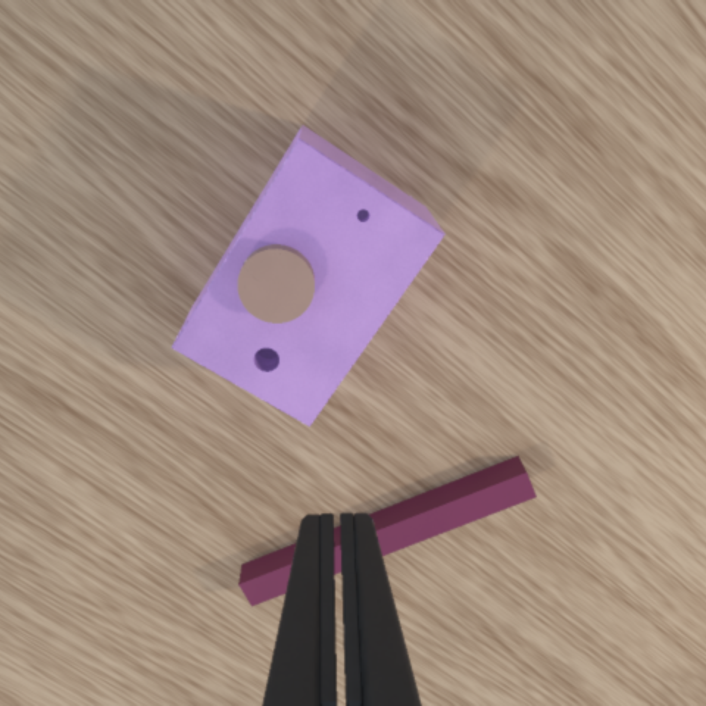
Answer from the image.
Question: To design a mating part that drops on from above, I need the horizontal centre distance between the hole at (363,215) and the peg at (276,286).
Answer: 40 mm

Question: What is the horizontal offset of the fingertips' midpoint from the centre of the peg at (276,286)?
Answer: 20 mm

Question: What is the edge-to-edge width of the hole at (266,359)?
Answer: 10 mm

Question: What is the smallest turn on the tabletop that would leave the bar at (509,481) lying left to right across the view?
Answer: 24°

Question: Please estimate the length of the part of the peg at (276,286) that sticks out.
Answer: 7 mm

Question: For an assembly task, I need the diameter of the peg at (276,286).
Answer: 28 mm

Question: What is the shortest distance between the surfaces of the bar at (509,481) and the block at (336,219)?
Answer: 81 mm

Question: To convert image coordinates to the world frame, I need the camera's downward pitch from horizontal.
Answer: 69°

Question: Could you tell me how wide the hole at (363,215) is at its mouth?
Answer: 5 mm

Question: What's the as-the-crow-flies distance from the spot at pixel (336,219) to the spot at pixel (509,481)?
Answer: 159 mm

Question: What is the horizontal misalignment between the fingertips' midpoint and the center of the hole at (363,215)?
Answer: 23 mm

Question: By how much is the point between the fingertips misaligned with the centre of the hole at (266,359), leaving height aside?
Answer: 43 mm

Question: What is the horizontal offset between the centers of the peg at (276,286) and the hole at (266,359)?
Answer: 32 mm

